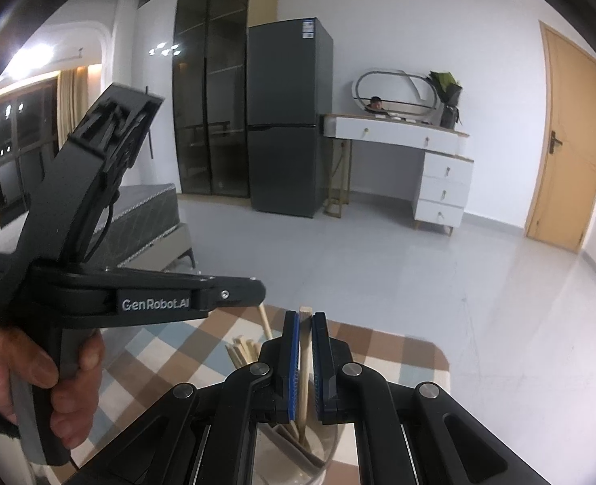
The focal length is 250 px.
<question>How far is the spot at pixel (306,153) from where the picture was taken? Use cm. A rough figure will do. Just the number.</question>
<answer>153</answer>
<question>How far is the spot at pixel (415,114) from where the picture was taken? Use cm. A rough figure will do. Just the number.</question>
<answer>155</answer>
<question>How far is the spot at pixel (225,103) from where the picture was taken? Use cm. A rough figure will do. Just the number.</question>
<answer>162</answer>
